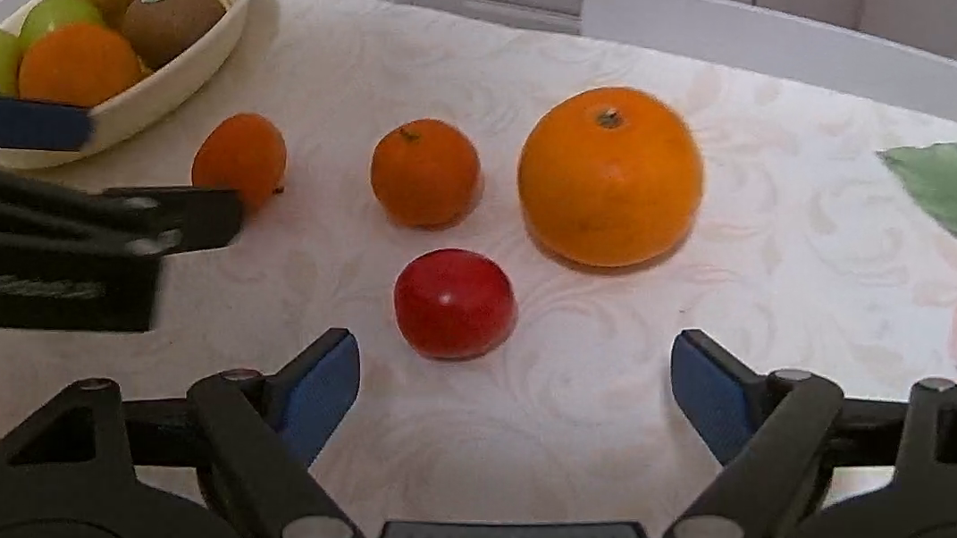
1. Does a 2 inches opening suffice to grasp the small red fruit @ (x=454, y=301) across its width?
yes
2. what is distance of the small orange @ (x=245, y=155) to the camera
(in inches) No need to be exact.
9
3. Width across the orange fruit @ (x=613, y=168), please. (in inches) No need to be exact.
2
